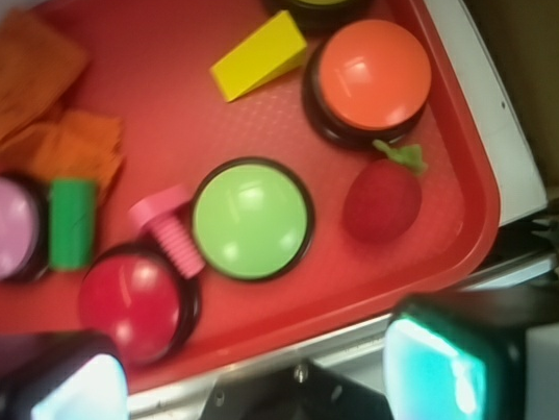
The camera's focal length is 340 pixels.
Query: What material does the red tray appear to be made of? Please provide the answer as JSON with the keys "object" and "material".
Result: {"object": "red tray", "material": "plastic"}
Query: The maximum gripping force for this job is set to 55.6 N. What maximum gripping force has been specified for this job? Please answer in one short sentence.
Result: The maximum gripping force is 55.6 N.
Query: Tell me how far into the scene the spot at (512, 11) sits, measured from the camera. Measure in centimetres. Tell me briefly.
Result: Along the camera's viewing axis, the spot at (512, 11) is 23.0 centimeters out.
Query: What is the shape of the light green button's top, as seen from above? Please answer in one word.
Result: Round
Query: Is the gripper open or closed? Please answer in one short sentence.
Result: The gripper is open.
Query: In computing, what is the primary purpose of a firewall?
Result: Filtering network traffic
